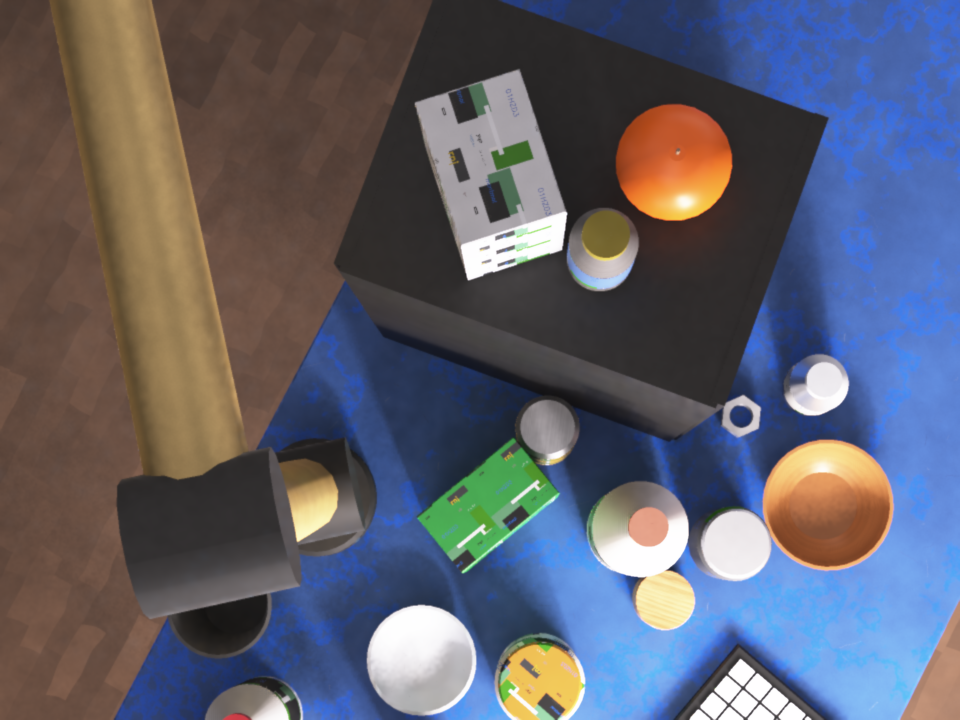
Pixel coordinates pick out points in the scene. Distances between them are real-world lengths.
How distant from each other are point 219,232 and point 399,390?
0.90 m

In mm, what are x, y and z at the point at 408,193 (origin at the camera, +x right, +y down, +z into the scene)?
(-49, -113, 1484)

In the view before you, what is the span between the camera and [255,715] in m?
1.76

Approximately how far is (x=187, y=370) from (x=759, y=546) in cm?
72.6

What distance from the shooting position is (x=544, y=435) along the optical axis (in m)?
1.81

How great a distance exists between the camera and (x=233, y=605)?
1929mm

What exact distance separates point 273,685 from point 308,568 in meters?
0.12

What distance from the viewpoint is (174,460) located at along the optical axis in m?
1.20

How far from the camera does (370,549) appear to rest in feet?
6.35

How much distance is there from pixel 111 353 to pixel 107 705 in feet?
1.45

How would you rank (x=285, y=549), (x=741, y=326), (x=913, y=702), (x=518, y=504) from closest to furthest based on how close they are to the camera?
1. (x=285, y=549)
2. (x=741, y=326)
3. (x=518, y=504)
4. (x=913, y=702)

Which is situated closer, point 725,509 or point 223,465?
point 223,465

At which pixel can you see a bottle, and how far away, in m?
(602, 249), 1.361 m

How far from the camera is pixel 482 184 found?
4.316 feet

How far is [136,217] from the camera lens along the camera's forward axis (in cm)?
124.3

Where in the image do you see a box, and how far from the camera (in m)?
(493, 174), 1.316 m

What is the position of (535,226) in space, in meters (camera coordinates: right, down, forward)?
(0.034, -0.081, 1.329)

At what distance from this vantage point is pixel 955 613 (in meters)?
2.73

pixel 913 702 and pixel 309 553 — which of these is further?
pixel 913 702
